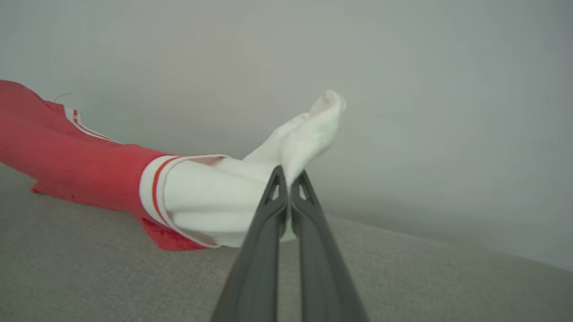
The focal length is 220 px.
### Of the surface at (x=502, y=199) and the plain pale wall seen at (x=403, y=67), which is a longer way from the camera? Format: JSON
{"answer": "surface at (x=502, y=199)"}

### For this image, determine the depth of the surface at (x=455, y=262). Use centimeters. Format: JSON
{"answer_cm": 22.8}

### The surface at (x=438, y=260) is how far from the camera? Use centimeters. Format: JSON
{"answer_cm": 23.0}

### How far off is the surface at (x=378, y=234) from whoever took this picture? Use centimeters. Format: JSON
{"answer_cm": 25.3}

